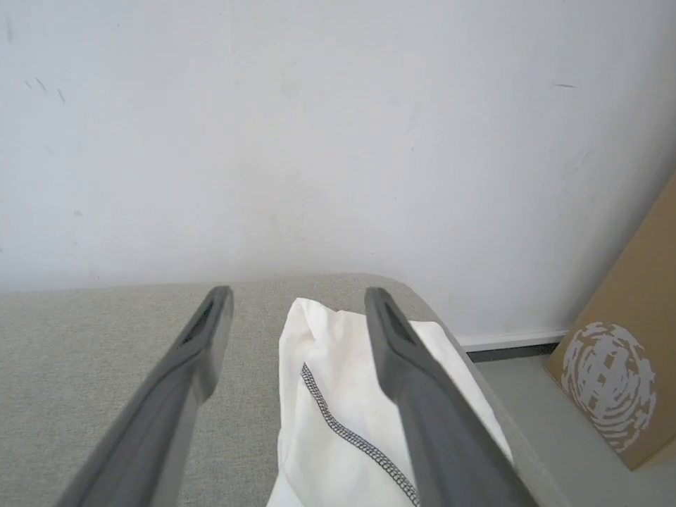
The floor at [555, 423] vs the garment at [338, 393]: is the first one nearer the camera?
no
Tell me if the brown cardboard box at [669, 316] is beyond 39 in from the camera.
no
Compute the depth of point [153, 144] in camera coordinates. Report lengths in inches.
16.1
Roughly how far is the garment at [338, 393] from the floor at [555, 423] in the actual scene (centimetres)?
63.9
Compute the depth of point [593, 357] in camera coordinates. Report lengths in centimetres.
70.1
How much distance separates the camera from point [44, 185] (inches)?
15.9
